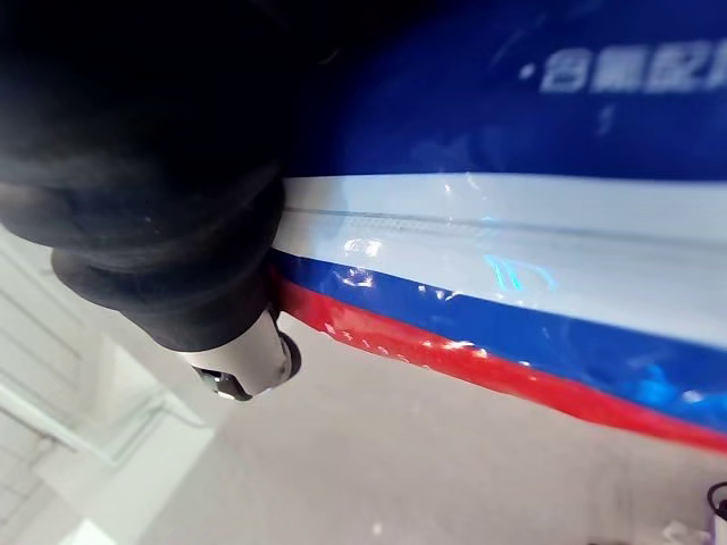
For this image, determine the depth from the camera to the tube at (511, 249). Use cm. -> Depth: 5 cm.
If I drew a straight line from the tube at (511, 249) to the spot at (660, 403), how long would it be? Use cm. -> ~3 cm
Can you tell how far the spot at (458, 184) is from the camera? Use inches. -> 2 in from the camera.
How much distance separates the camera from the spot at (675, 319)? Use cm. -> About 4 cm.
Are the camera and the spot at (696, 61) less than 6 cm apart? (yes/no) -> yes
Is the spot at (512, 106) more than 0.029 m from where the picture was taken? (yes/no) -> yes
